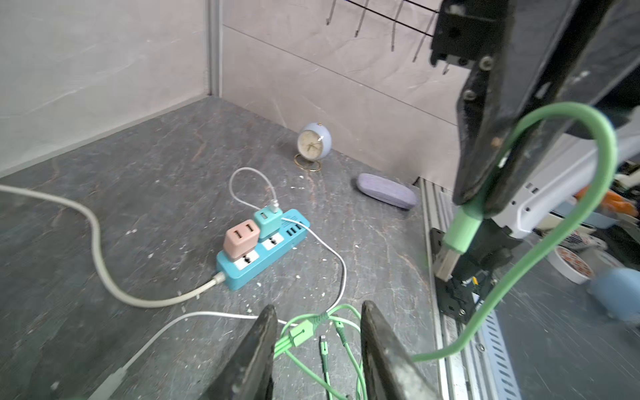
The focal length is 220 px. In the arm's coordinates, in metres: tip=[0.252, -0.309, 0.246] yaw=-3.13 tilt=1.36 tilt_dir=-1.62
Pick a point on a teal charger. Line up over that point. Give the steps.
Teal charger: pixel (268, 223)
Spot straight below the gripper: below the image
Offset right in the image ≈ -0.038 m
Offset up in the image ≈ 0.186 m
Image right, in the arm's axes = (cos(yaw), sin(yaw)) = (cos(-3.13), sin(-3.13)) = (-1.000, -0.012)
Image up, in the arm's axes = (-sin(yaw), cos(yaw)) = (0.012, -1.000)
Move = offset right * image right + offset up * image up = -0.038 * (-1.000, -0.012) + 0.186 * (0.012, -1.000) = (0.040, -0.186) m
Target = tip + move = (0.252, -0.309) + (0.040, -0.186) = (0.292, -0.495) m
Length of the move = sqrt(0.040^2 + (-0.186)^2) = 0.190 m
Lined up before the move (within 0.02 m)? 0.190 >= 0.02, so no
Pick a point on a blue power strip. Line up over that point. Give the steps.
Blue power strip: pixel (256, 265)
Spot straight below the gripper: below the image
Offset right in the image ≈ -0.044 m
Offset up in the image ≈ 0.148 m
Image right, in the arm's axes = (cos(yaw), sin(yaw)) = (cos(-3.13), sin(-3.13)) = (-1.000, -0.012)
Image up, in the arm's axes = (-sin(yaw), cos(yaw)) = (0.012, -1.000)
Move = offset right * image right + offset up * image up = -0.044 * (-1.000, -0.012) + 0.148 * (0.012, -1.000) = (0.046, -0.147) m
Target = tip + move = (0.252, -0.309) + (0.046, -0.147) = (0.298, -0.456) m
Length of the move = sqrt(0.046^2 + (-0.147)^2) = 0.154 m
Lined up before the move (within 0.02 m)? 0.154 >= 0.02, so no
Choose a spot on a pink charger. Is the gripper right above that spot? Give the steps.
Pink charger: pixel (241, 242)
Spot straight below the gripper: below the image
Offset right in the image ≈ -0.066 m
Offset up in the image ≈ 0.146 m
Image right, in the arm's axes = (cos(yaw), sin(yaw)) = (cos(-3.13), sin(-3.13)) = (-1.000, -0.012)
Image up, in the arm's axes = (-sin(yaw), cos(yaw)) = (0.012, -1.000)
Move = offset right * image right + offset up * image up = -0.066 * (-1.000, -0.012) + 0.146 * (0.012, -1.000) = (0.068, -0.145) m
Target = tip + move = (0.252, -0.309) + (0.068, -0.145) = (0.320, -0.454) m
Length of the move = sqrt(0.068^2 + (-0.145)^2) = 0.160 m
Lined up (within 0.02 m)? 0.160 >= 0.02, so no
